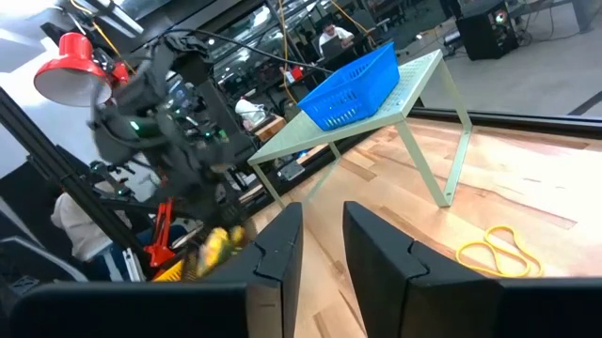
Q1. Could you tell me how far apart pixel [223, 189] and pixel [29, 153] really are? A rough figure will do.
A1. 45cm

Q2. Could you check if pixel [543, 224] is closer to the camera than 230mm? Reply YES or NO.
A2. NO

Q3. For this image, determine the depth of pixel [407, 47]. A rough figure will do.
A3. 409cm

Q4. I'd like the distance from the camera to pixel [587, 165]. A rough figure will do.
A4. 35cm

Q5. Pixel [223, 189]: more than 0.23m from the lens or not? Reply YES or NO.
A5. YES

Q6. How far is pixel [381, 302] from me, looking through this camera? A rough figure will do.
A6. 7cm

